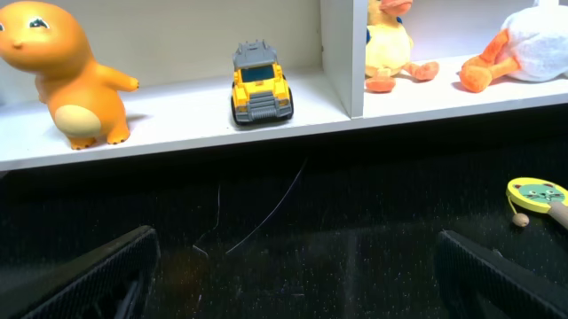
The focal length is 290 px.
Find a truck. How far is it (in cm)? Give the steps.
Pixel: (261, 101)
Edge pixels: (233, 85), (285, 78)
Apparent span = sqrt((285 - 233)^2 + (85 - 78)^2) = 52 px
Real span ≈ 5.3 cm
Depth = focal length * real span / apparent span = 290 * 5.3 / 52 = 29.6 cm
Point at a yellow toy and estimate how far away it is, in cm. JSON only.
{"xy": [44, 42], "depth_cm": 24.3}
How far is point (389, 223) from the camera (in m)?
0.302
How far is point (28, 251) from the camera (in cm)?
32.7
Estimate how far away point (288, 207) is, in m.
0.340
